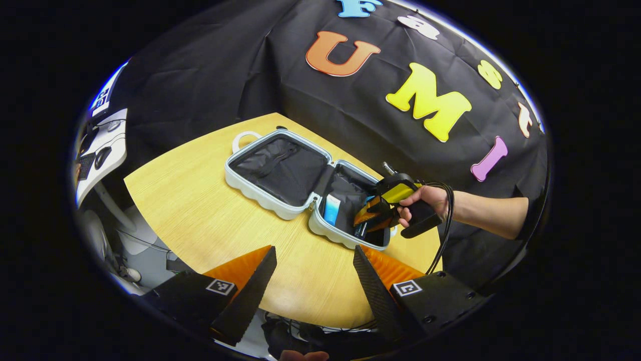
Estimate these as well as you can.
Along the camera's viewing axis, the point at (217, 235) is 24.8 cm out.
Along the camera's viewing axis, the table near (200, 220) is 24.7 cm out.
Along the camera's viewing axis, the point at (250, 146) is 38.7 cm out.
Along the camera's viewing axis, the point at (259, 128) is 56.7 cm out.
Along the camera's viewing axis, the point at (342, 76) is 53.7 cm out.
